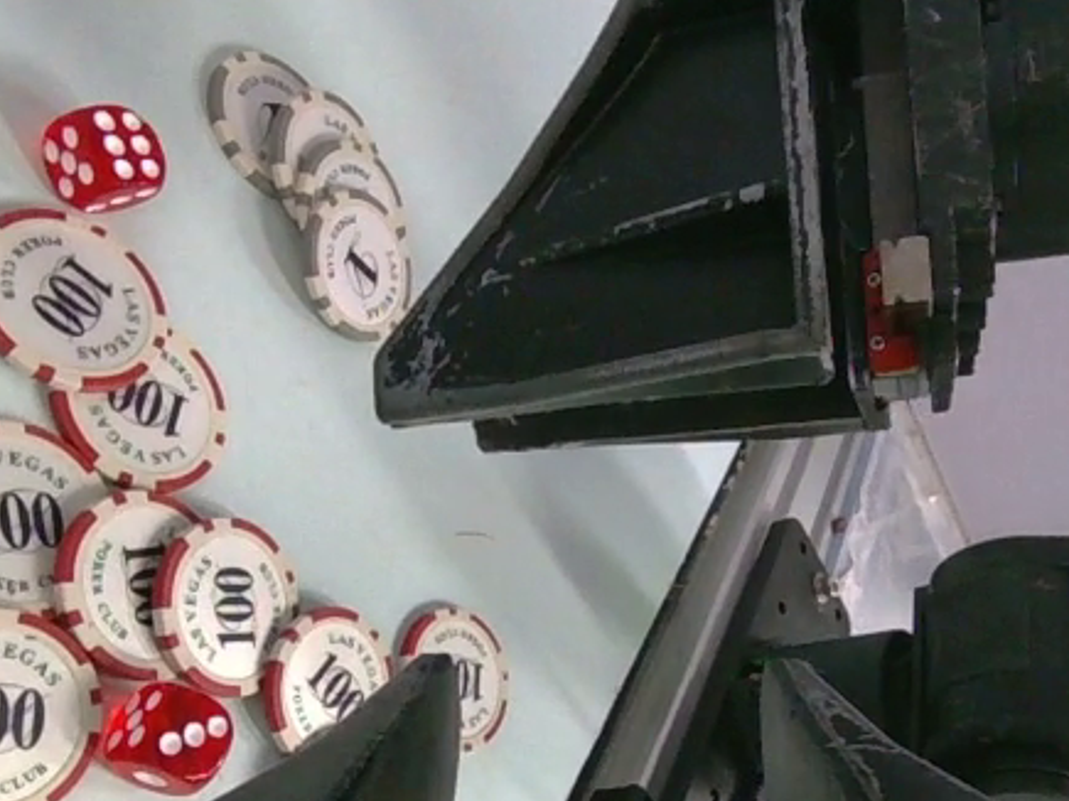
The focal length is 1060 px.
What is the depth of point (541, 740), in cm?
31.9
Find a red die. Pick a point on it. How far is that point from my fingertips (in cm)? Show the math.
Where the fingertips would meet: at (604, 681), depth ≈ 14.9 cm
Red die: at (104, 153), depth ≈ 21.7 cm
Ahead = object depth − fingertip depth = 21.7 − 14.9 = 6.8 cm
Right of the fingertips ≈ -10.4 cm
Down from the fingertips ≈ -10.1 cm
Total distance = √(ahead² + right² + down²) = √(6.8² + (-10.4)² + (-10.1)²) = 16.0 cm
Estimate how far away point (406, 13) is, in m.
0.33
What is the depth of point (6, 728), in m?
0.19
